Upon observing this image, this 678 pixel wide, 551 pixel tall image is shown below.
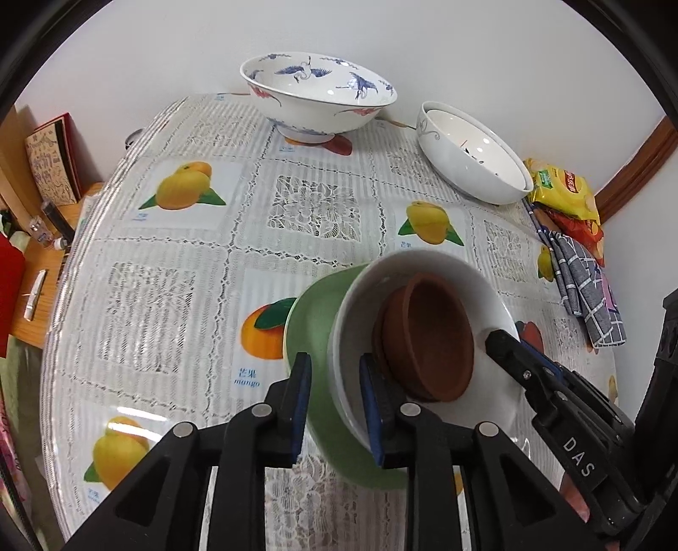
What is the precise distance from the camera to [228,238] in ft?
0.630

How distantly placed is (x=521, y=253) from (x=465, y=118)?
23.6 centimetres

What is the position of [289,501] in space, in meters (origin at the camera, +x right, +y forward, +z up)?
(-0.030, 0.129, -0.135)

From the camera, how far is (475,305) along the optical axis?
14.7 cm

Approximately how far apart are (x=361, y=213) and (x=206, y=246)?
0.458 feet

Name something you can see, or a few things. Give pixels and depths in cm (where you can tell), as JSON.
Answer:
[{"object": "green plate", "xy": [312, 313], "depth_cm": 14.0}, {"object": "blue-and-white bowl", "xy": [315, 98]}, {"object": "white bowl", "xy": [470, 156]}]

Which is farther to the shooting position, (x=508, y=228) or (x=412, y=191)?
(x=508, y=228)

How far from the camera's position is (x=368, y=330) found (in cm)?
11.7

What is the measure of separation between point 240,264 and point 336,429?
13.3 cm

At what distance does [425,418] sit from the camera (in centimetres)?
7.2

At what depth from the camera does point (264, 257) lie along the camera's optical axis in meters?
0.193

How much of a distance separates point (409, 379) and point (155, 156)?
317 mm

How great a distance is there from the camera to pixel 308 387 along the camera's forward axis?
0.099m

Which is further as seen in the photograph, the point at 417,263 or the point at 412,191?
the point at 412,191

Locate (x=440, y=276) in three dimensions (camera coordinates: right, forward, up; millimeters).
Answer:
(59, 138, 10)

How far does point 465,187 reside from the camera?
0.275 metres

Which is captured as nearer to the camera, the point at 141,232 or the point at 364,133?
the point at 141,232

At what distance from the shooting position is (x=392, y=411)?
7.7 cm
